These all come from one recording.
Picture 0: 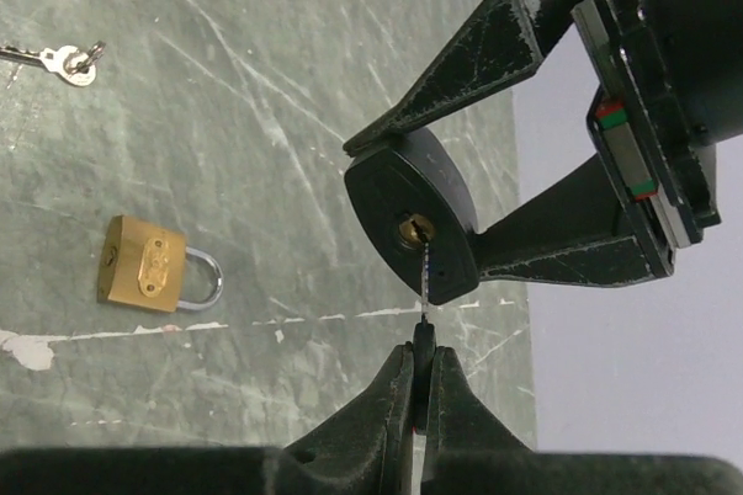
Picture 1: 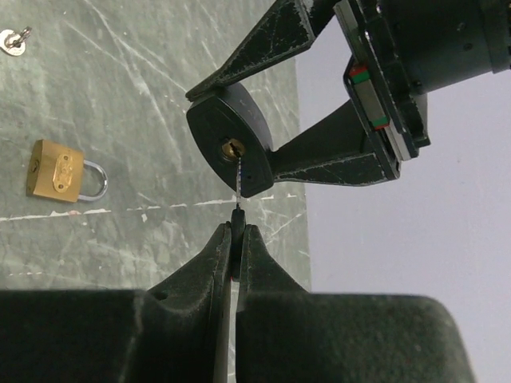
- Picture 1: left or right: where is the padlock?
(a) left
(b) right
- a
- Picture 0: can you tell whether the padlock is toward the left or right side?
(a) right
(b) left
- b
